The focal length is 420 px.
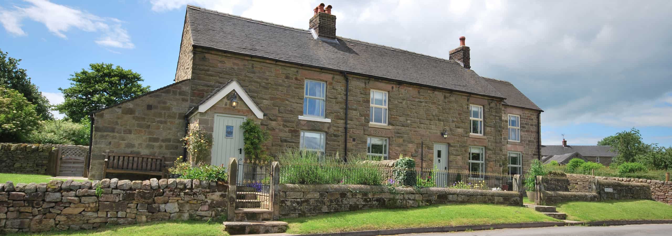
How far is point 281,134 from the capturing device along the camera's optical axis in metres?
15.9

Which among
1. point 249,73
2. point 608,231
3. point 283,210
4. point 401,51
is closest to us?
point 283,210

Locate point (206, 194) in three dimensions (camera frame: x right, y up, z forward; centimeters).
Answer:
(-305, -180, 993)

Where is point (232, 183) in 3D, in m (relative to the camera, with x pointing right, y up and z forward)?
(-2.47, -1.57, 10.06)

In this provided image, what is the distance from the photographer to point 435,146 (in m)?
19.8

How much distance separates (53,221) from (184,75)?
8.68 meters

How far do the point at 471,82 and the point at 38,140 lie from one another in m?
22.9

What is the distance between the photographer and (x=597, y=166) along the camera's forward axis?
48906 mm

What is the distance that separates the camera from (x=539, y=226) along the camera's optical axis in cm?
1316

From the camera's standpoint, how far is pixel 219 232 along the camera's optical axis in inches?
359

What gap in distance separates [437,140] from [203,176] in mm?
12450

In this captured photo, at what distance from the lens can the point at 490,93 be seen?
71.6 feet

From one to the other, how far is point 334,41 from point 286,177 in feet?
33.2

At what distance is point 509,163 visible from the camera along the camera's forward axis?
24.4 metres

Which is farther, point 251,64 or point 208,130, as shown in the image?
point 251,64

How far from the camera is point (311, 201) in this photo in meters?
11.2

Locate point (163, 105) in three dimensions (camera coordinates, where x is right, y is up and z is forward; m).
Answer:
(-5.91, 0.42, 14.46)

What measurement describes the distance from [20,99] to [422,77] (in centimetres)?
2180

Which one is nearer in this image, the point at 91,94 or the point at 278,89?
the point at 278,89

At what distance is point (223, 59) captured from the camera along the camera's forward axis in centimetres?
1531

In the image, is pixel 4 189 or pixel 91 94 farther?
pixel 91 94

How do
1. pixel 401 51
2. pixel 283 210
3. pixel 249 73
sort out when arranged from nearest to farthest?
pixel 283 210 < pixel 249 73 < pixel 401 51

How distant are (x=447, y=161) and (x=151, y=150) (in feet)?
42.4
